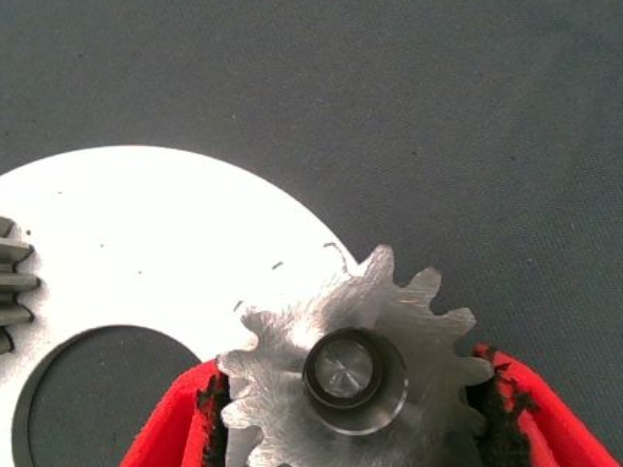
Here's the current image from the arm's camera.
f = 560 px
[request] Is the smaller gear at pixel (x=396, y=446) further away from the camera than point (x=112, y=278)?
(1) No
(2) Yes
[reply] 1
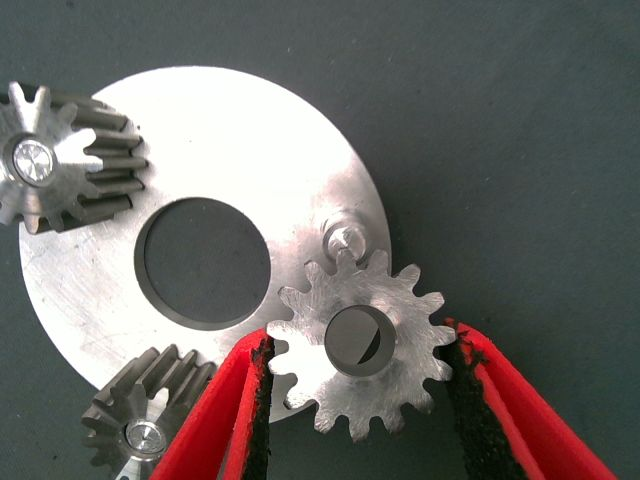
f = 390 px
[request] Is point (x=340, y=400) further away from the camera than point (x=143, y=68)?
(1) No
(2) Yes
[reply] 1
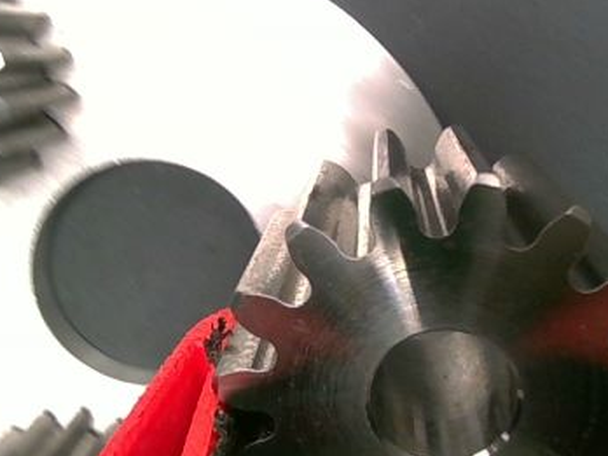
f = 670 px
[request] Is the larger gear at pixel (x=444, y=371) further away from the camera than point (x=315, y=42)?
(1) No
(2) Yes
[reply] 1
